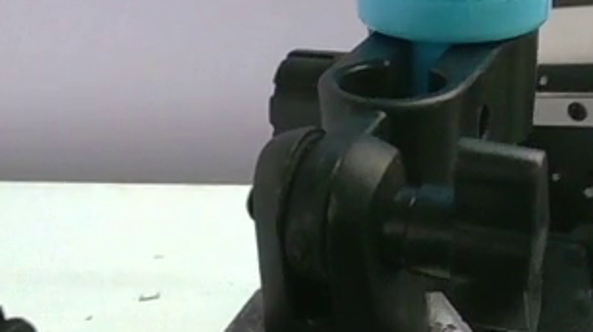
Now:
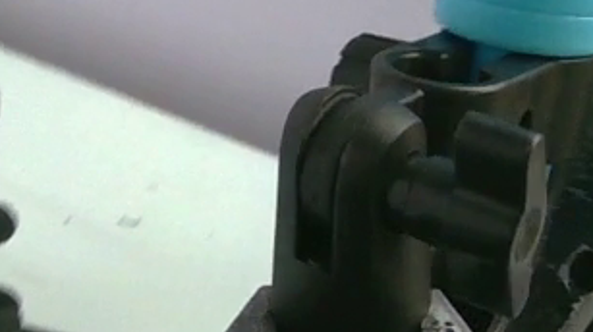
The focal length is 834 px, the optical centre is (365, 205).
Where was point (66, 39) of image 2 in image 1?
[25, 149]
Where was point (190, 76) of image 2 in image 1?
[156, 139]
